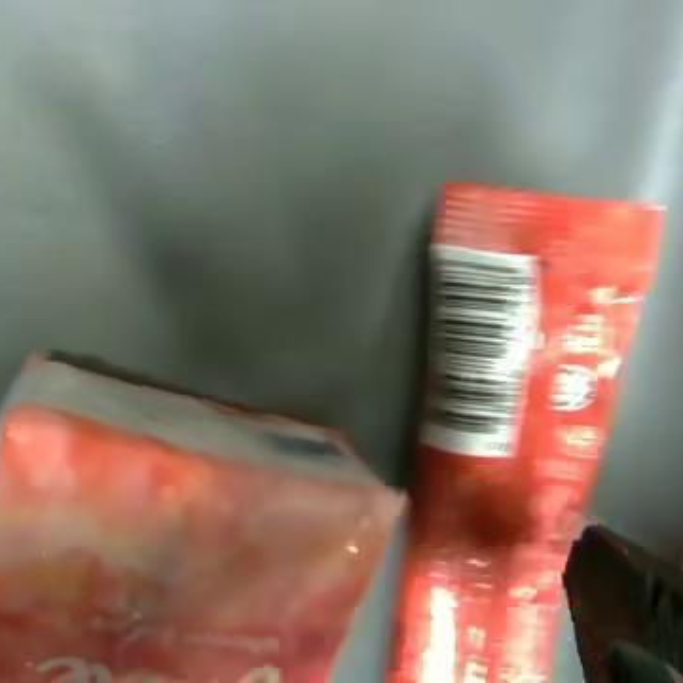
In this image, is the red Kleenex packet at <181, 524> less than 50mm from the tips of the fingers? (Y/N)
Y
